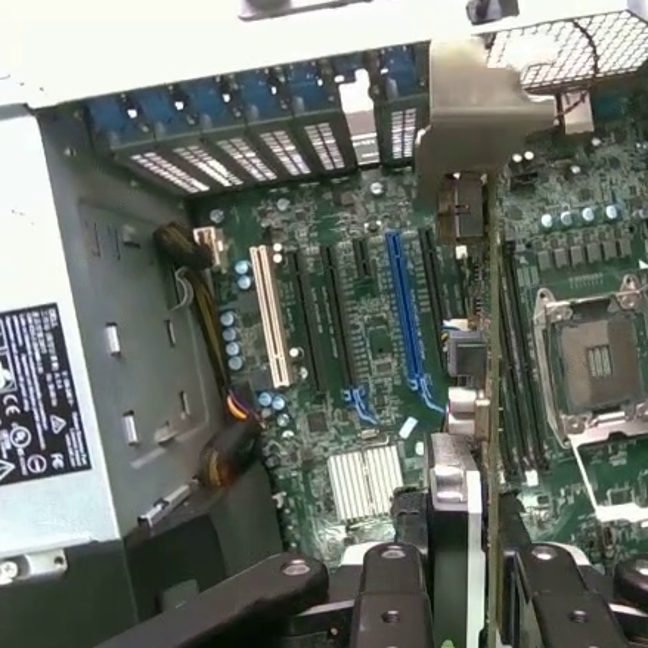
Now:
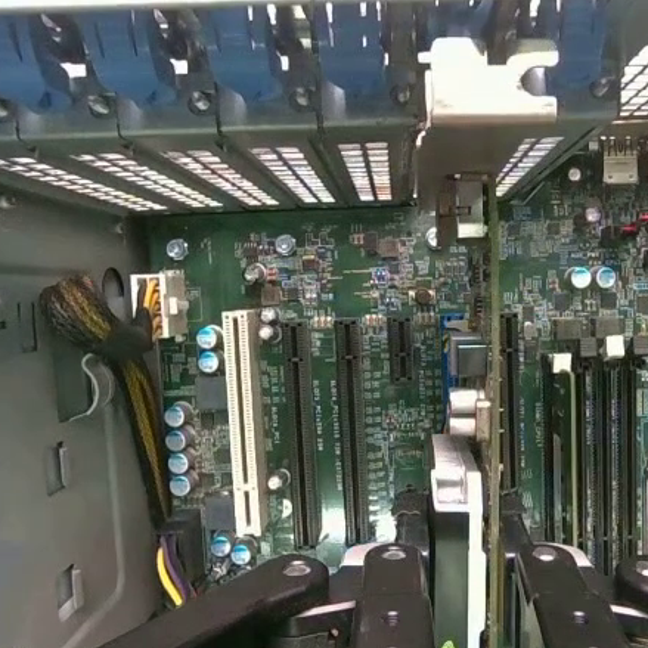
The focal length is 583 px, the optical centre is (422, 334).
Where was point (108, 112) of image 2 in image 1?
[195, 123]
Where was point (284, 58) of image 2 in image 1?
[273, 87]
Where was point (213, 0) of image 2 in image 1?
[248, 69]
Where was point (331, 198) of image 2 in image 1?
[309, 170]
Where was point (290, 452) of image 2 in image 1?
[301, 336]
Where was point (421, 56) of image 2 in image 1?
[336, 79]
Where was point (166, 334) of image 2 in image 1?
[218, 263]
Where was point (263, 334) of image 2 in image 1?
[276, 259]
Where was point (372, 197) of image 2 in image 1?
[333, 167]
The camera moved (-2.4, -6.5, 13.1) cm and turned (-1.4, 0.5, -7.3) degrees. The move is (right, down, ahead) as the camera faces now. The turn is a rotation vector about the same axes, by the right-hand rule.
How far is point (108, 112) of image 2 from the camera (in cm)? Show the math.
Match in image 1: (195, 123)
Lens distortion: small
Corrected for the turn = (195, 123) rotated by (1.4, -0.5, 7.3) degrees = (217, 78)
Shift in x = 217 - 108 = 109 px
Pixels from centre = 217 - 422 = -205 px
Depth = (focal length * move right - pixels from centre * move ahead) / shift = (583 * (-2.4) - (-205) * 13.1) / 109 = (-1399.2 - (-2685.5)) / 109 = 1286.3 / 109 = 11.8 cm
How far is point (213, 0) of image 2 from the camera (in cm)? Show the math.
Match in image 1: (248, 69)
Lens distortion: small
Corrected for the turn = (248, 69) rotated by (1.4, -0.5, 7.3) degrees = (277, 30)
Shift in x = 277 - 213 = 64 px
Pixels from centre = 277 - 422 = -145 px
Depth = (focal length * move right - pixels from centre * move ahead) / shift = (583 * (-2.4) - (-145) * 13.1) / 64 = (-1399.2 - (-1899.5)) / 64 = 500.3 / 64 = 7.8 cm
